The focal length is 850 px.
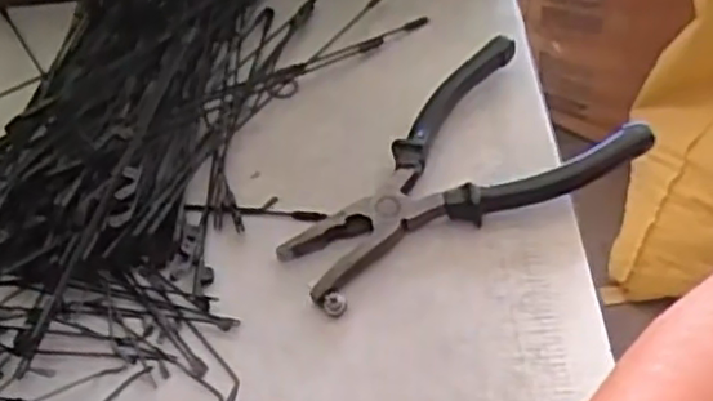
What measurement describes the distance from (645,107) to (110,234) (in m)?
1.000

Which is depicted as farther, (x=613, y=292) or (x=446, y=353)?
(x=613, y=292)

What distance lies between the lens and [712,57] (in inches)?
43.81

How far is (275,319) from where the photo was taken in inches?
14.89

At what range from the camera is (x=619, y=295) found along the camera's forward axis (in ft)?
4.106

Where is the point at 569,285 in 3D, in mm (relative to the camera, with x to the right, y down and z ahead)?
(93, 37, 377)

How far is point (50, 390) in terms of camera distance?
36.0cm

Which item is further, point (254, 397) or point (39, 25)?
point (39, 25)

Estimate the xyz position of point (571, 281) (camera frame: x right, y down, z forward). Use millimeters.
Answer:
(94, 35, 378)

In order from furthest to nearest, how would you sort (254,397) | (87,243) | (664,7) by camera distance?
1. (664,7)
2. (87,243)
3. (254,397)

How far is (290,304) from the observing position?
15.06 inches

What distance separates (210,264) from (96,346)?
6.2 centimetres

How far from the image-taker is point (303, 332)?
373 mm

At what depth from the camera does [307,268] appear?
1.289 feet

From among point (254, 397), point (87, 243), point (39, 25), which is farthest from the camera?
point (39, 25)

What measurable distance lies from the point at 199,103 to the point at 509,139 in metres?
0.165

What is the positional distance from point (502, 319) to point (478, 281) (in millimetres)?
21

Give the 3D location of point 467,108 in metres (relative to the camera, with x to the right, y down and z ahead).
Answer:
(0.059, -0.049, 0.450)

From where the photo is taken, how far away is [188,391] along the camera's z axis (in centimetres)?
35.7

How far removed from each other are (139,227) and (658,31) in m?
1.066

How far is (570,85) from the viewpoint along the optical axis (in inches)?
53.65
